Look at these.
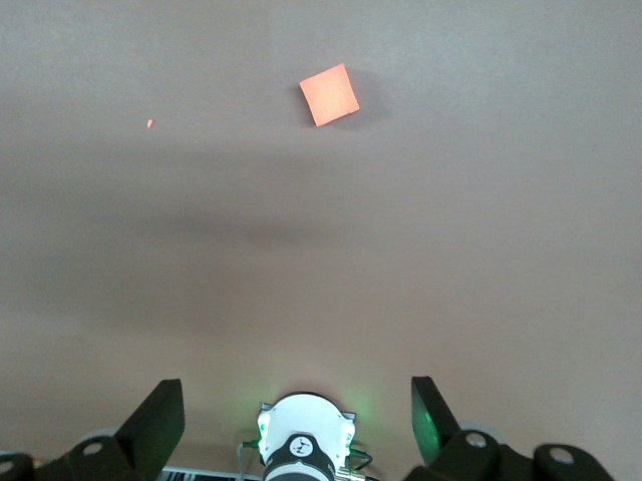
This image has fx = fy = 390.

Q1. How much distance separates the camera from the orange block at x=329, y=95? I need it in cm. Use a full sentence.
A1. The orange block at x=329, y=95 is at a depth of 50.7 cm.

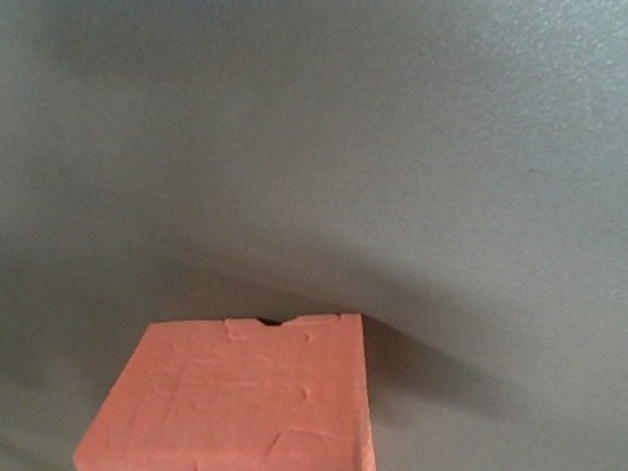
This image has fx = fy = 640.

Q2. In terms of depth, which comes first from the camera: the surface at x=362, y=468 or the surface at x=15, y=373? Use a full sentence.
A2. In the depth comparison of the surface at x=362, y=468 and the surface at x=15, y=373, the closer one is the surface at x=362, y=468.

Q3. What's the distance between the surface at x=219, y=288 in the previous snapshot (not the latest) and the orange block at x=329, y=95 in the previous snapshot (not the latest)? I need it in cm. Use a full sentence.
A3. From the surface at x=219, y=288 in the previous snapshot (not the latest) to the orange block at x=329, y=95 in the previous snapshot (not the latest) it is 36.8 cm.

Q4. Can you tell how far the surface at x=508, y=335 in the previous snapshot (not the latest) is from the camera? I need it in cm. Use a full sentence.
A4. The range from the camera to the surface at x=508, y=335 in the previous snapshot (not the latest) is 66.2 cm.

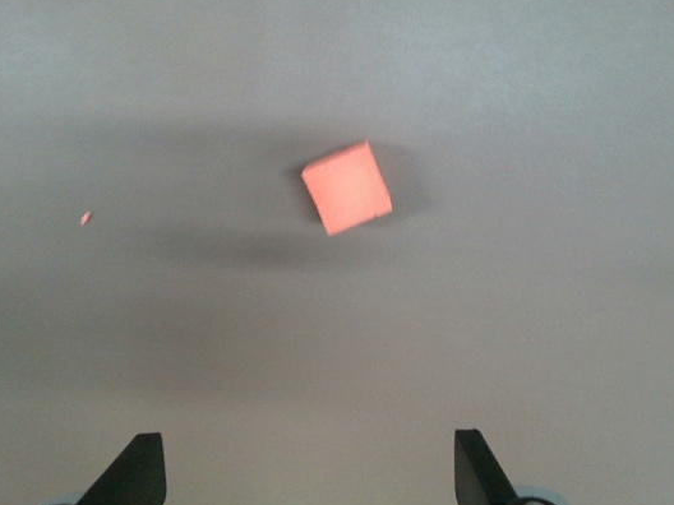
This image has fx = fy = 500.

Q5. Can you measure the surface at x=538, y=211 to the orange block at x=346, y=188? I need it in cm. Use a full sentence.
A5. The surface at x=538, y=211 and the orange block at x=346, y=188 sit about 18.9 cm from each other.

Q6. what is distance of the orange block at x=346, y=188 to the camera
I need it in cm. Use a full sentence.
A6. The orange block at x=346, y=188 lies at roughly 43.3 cm from the camera.

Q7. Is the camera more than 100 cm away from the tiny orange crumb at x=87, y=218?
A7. No

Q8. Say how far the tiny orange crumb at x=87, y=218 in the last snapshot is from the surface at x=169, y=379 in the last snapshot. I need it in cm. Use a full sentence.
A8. The tiny orange crumb at x=87, y=218 in the last snapshot and the surface at x=169, y=379 in the last snapshot are 19.7 cm apart.

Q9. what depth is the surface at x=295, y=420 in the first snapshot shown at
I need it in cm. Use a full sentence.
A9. From where the picture was taken, the surface at x=295, y=420 in the first snapshot shown is about 70.3 cm away.

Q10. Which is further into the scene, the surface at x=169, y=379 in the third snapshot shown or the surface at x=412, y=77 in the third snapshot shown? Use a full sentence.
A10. In terms of distance to the camera, between the surface at x=169, y=379 in the third snapshot shown and the surface at x=412, y=77 in the third snapshot shown the larger belongs to the surface at x=169, y=379 in the third snapshot shown.

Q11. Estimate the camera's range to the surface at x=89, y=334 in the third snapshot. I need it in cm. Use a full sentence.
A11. Looking through the camera, the surface at x=89, y=334 in the third snapshot is about 54.6 cm away.

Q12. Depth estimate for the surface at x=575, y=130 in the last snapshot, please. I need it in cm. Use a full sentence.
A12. Judging by eye, the surface at x=575, y=130 in the last snapshot is 44.6 cm from the camera.

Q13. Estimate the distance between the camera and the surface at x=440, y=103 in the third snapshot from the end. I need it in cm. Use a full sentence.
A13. The surface at x=440, y=103 in the third snapshot from the end appears at a camera distance of 54.1 cm.

